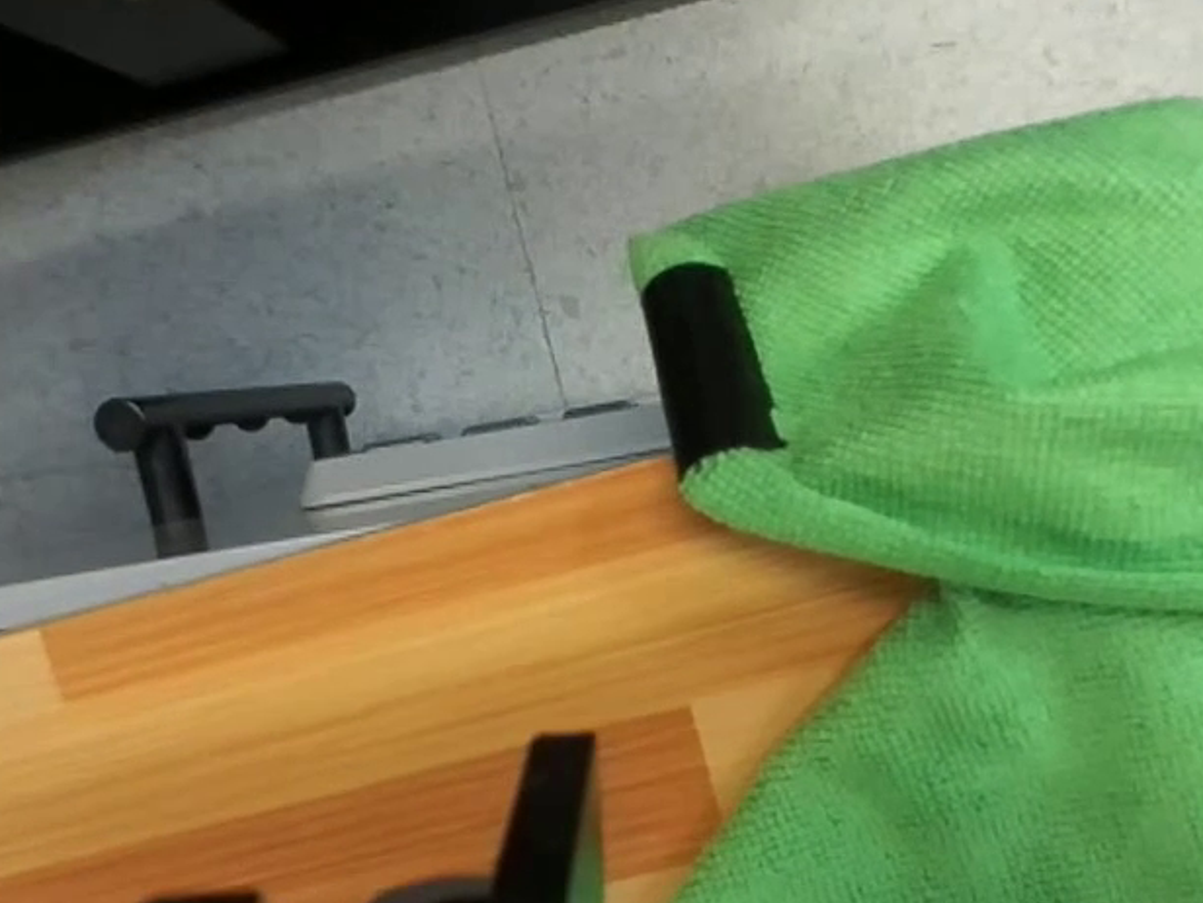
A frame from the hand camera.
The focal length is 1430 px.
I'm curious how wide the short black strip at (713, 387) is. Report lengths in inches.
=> 0.8in
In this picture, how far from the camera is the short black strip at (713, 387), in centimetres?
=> 26.5cm
